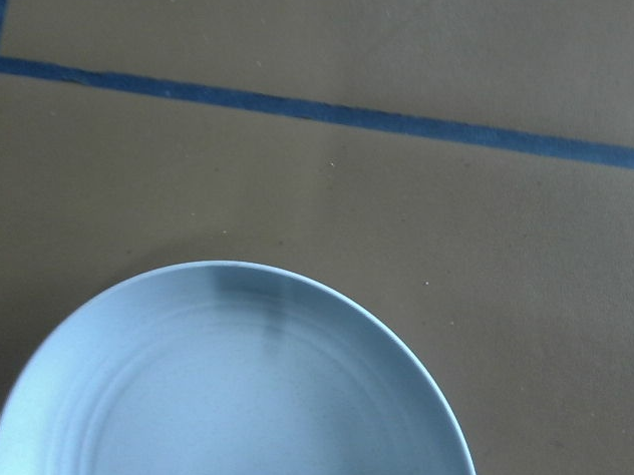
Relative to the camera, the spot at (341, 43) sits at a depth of 239 mm.
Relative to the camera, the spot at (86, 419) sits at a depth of 234 mm.
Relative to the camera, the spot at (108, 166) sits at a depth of 252 mm.
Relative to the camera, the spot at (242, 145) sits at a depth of 243 mm.
